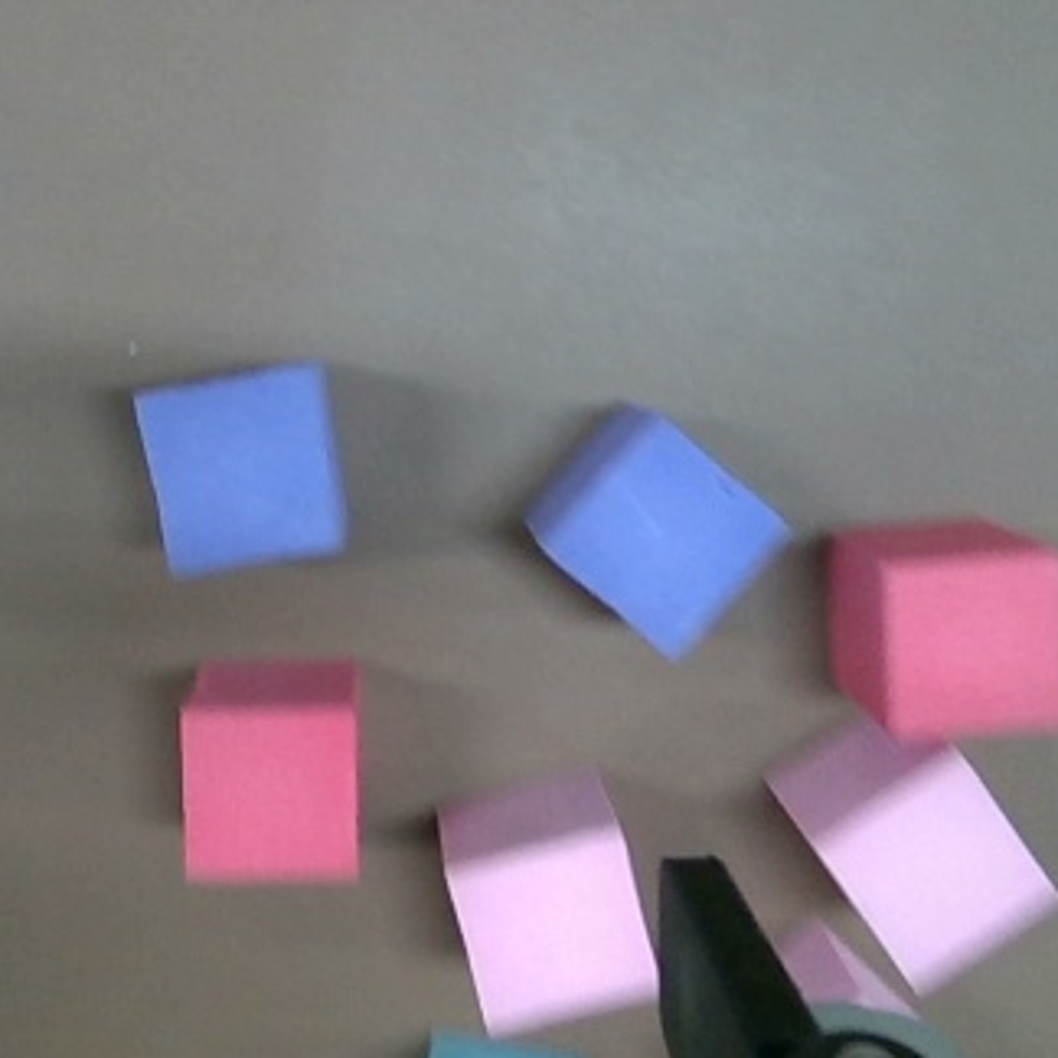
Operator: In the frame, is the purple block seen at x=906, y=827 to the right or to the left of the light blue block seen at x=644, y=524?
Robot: right
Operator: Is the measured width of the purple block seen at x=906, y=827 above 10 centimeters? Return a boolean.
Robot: false
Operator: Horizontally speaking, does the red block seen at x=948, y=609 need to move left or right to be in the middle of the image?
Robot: left
